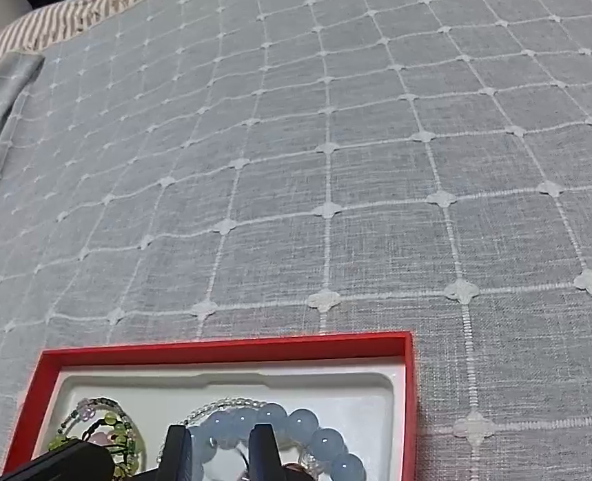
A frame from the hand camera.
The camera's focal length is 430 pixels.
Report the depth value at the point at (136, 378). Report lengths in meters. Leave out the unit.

0.173

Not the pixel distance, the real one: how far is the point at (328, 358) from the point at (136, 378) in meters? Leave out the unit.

0.089

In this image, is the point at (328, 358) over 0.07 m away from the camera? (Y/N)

Y.

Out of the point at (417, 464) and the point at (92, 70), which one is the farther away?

point at (92, 70)

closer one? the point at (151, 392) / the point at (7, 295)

point at (151, 392)

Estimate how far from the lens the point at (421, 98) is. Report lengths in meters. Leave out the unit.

0.343

